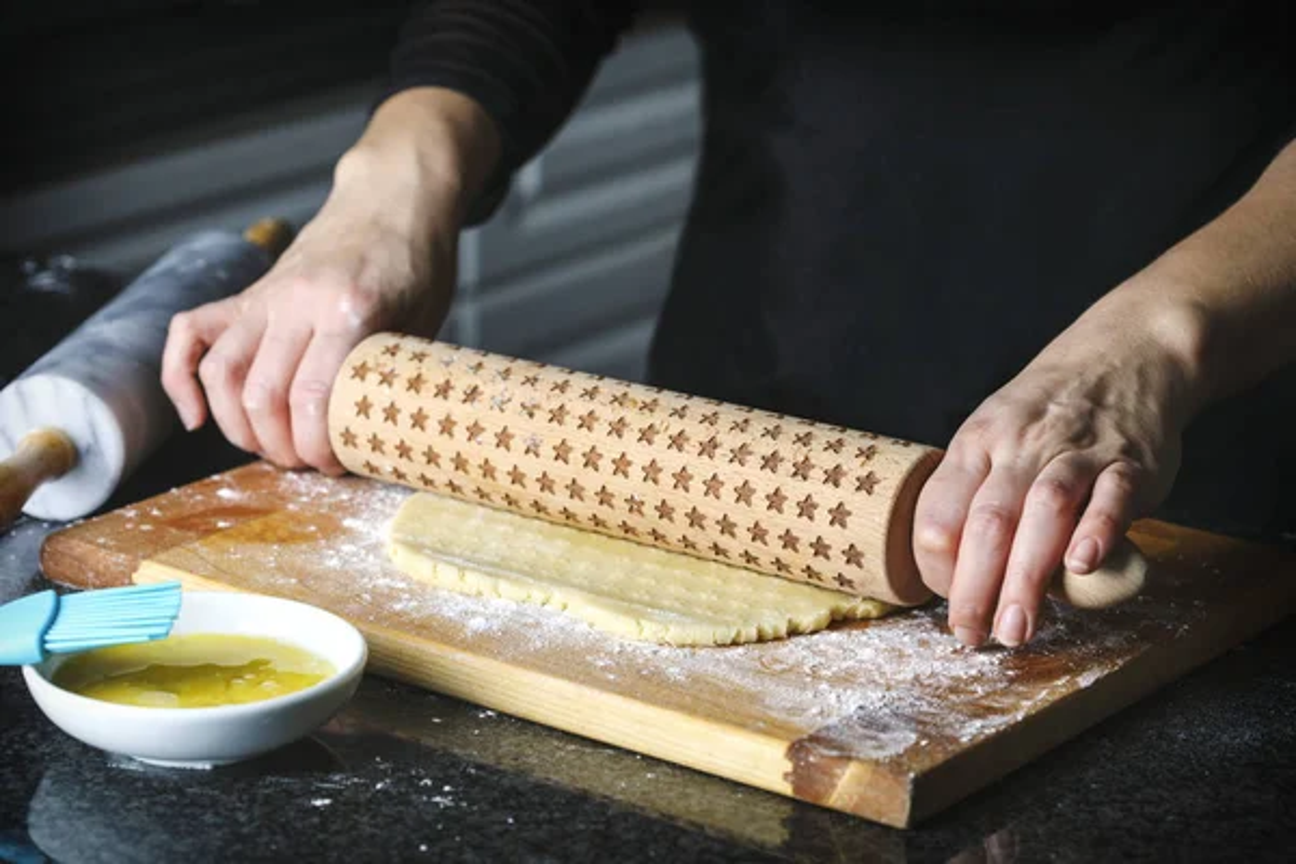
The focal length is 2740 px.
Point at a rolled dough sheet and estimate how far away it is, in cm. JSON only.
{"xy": [608, 579], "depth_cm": 98.3}
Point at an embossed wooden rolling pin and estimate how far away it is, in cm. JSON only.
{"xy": [653, 469], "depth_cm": 99.1}
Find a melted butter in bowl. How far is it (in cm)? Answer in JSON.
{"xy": [208, 681], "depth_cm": 86.5}
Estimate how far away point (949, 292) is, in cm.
126.0
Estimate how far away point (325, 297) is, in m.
1.105
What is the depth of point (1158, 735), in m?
0.911
